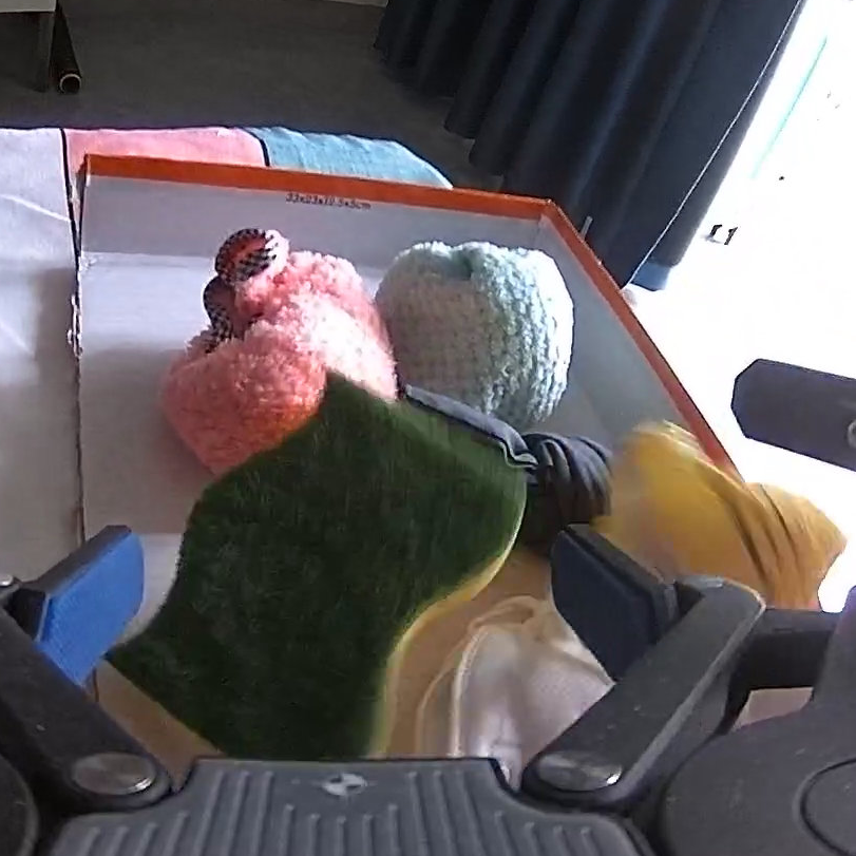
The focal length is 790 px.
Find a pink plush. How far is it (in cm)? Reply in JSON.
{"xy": [232, 397], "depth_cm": 23.3}
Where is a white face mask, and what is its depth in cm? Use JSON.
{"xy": [519, 679], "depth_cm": 19.2}
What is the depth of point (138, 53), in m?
1.374
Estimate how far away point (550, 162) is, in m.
1.179
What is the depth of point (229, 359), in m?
0.236
